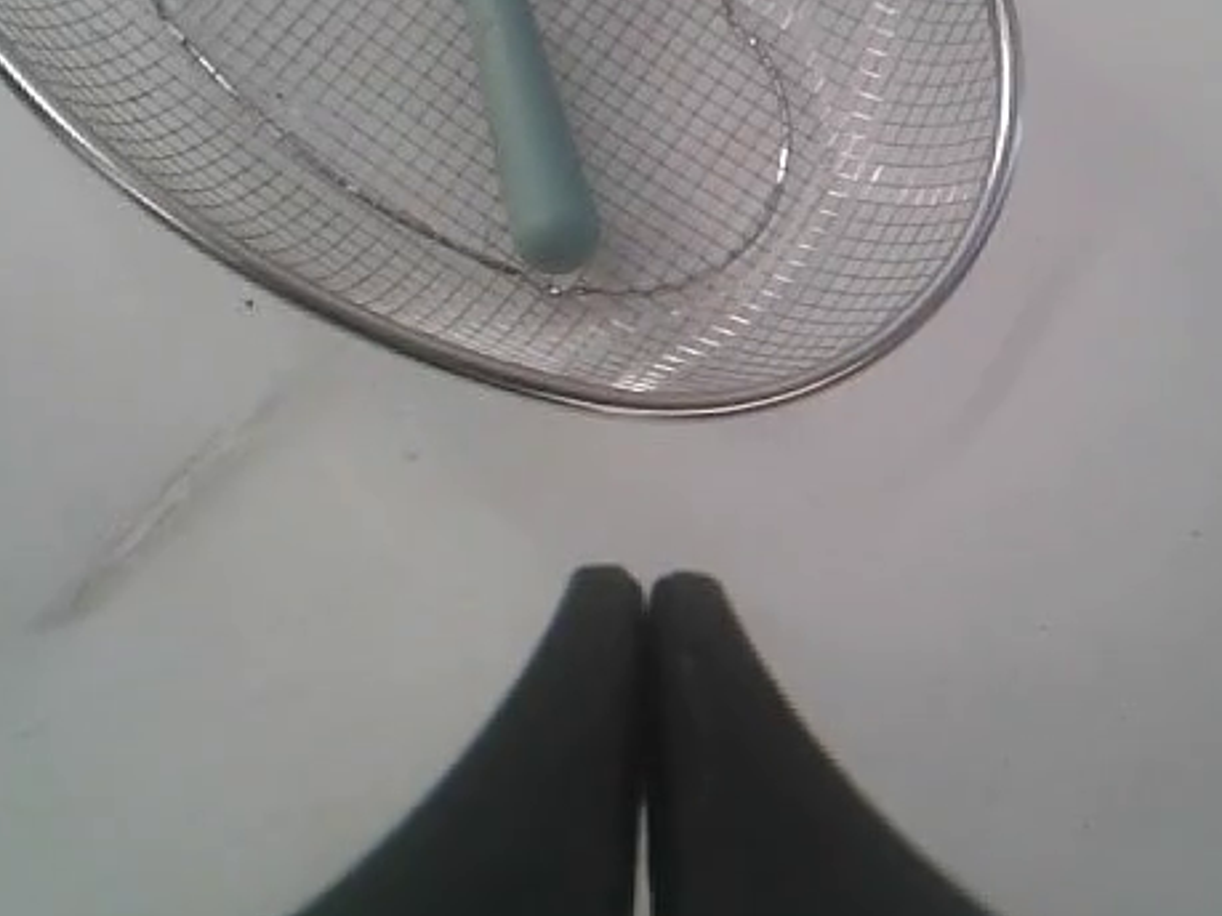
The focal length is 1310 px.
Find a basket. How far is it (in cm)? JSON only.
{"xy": [970, 35], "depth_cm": 35.4}
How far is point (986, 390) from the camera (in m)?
0.384
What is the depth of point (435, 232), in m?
0.365
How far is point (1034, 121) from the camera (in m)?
0.407
